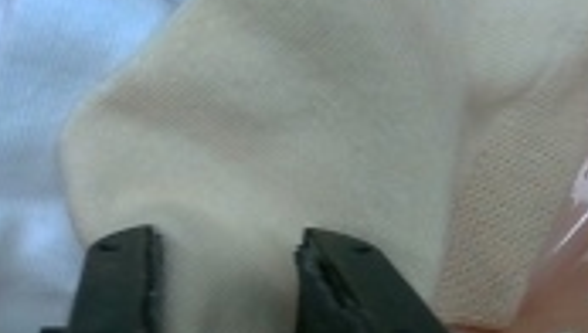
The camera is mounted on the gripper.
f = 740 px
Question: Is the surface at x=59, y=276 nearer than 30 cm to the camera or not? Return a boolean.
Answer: True

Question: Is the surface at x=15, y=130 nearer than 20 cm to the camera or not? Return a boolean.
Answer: True

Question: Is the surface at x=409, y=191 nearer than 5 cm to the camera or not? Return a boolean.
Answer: False

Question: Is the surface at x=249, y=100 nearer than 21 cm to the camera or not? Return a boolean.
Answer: True

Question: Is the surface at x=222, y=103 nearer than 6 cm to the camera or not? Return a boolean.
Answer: False

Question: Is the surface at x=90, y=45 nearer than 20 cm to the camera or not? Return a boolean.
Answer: True

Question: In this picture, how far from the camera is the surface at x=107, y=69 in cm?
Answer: Approximately 10.0 cm

